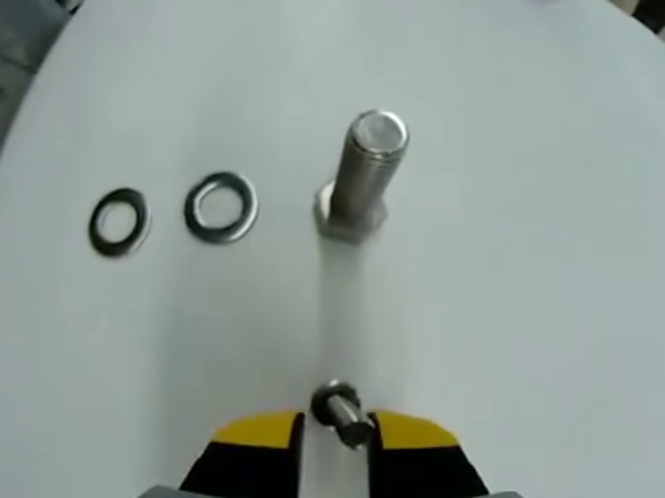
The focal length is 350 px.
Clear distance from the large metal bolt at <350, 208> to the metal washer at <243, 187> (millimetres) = 26
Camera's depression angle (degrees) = 72
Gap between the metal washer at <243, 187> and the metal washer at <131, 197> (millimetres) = 17
